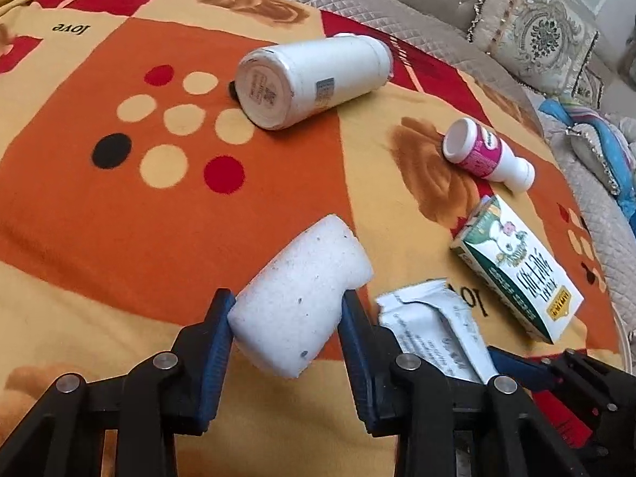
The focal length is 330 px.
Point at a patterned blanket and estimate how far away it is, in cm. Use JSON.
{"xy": [84, 175], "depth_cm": 18.9}
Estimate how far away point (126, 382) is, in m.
0.067
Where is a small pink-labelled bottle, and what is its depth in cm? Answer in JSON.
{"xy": [472, 146], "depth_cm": 27.7}
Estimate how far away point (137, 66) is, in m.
0.267
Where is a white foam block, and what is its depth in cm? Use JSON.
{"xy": [282, 319], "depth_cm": 9.8}
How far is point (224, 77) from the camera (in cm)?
28.6
